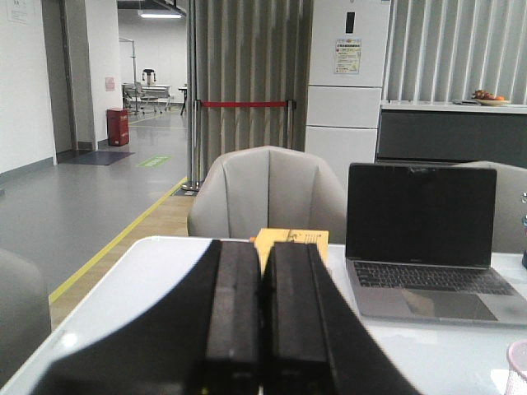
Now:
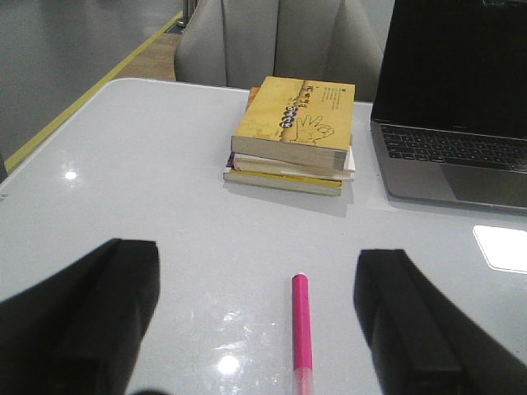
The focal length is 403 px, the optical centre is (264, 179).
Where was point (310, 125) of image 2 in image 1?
hidden
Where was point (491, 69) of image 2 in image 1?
[428, 215]
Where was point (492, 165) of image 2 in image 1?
[442, 288]
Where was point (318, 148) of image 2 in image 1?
hidden
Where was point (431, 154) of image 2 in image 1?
[393, 282]
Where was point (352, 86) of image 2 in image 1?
[326, 232]
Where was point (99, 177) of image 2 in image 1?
[135, 313]
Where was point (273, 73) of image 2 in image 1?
[267, 226]
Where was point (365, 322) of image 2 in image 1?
on the gripper
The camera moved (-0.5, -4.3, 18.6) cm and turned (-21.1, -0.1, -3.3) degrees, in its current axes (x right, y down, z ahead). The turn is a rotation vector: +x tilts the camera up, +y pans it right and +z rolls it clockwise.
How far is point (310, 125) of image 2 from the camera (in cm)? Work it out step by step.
In image 1: hidden, so can't triangulate
Depth ≈ 53.2 cm
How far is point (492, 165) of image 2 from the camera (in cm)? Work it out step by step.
In image 1: (442, 288)
Lens distortion: small
Without the rotation = (442, 288) rotated by (21.1, 0.1, 3.3) degrees = (435, 147)
Shift in x = 435 − 492 = -57 px
Pixels from centre = 435 − 264 = 171 px
Depth = (focal length × move right − pixels from centre × move ahead) ÷ shift = (403 × (-0.5) − 171 × 18.6) ÷ (-57) = (-201.5 − 3180.6) ÷ (-57) = -3382.1 ÷ (-57) = 59.3 cm
